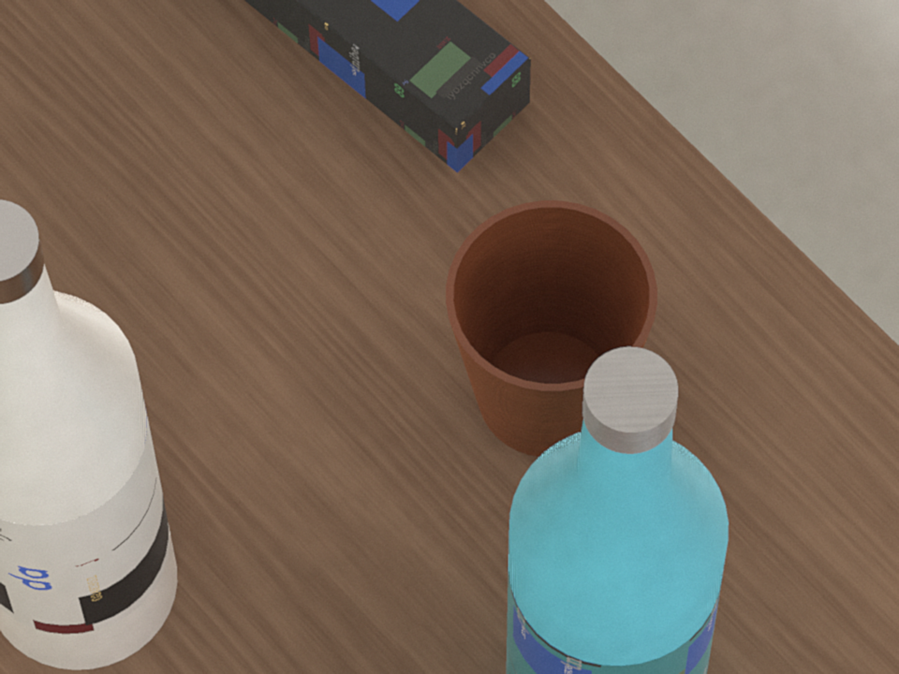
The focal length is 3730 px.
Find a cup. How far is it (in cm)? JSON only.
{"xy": [545, 314], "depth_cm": 151.1}
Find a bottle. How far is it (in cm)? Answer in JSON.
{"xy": [616, 537], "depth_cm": 124.5}
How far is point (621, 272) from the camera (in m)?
1.46
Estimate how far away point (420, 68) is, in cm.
153.5
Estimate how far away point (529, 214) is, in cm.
145.1
